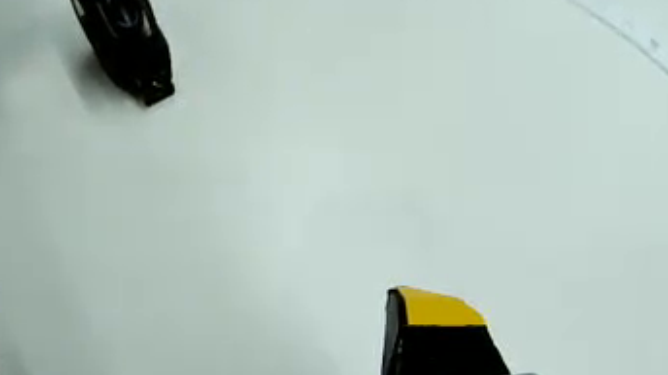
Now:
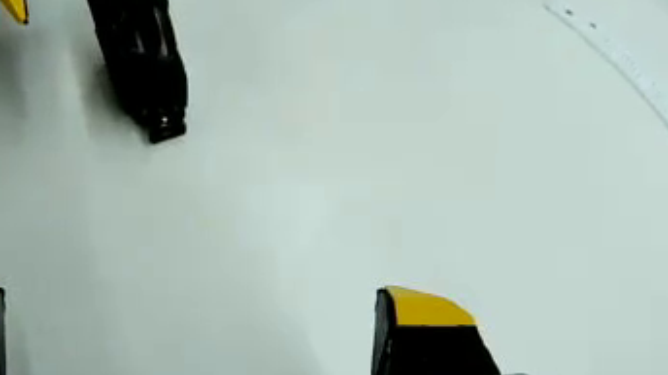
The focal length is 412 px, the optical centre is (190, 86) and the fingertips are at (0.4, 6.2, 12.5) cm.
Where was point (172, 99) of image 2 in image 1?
[159, 66]
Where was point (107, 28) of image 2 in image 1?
[94, 8]
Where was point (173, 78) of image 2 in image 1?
[157, 49]
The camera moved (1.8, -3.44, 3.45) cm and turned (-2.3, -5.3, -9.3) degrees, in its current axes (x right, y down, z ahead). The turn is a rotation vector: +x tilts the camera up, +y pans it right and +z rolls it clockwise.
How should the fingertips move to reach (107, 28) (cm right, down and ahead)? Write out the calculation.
Match in image 1: (94, 8)
Lens distortion: small
Corrected for the turn = (94, 8) rotated by (2.3, 5.3, 9.3) degrees = (148, -19)
Disparity in y = -19 - 28 = -47 px
Pixels from centre = -19 - 86 = -105 px
Depth = (focal length * move down - pixels from centre * move ahead) / disparity = (412 * (-3.44) - (-105) * 3.45) / (-47) = (-1417.28 - (-362.25)) / (-47) = -1055.03 / (-47) = 22.4 cm
Right of the camera = (x - centre x) * depth / focal length = (107 - 190) * 22.4 / 412 = -4.5 cm
Down from the camera = (y - centre y) * depth / focal length = (28 - 86) * 22.4 / 412 = -3.2 cm
Offset = (right, down, depth) - fingertips = (-4.5, -3.2, 22.4) - (0.4, 6.2, 12.5) = (-4.9, -9.4, 9.9) cm
Between the fingers? no
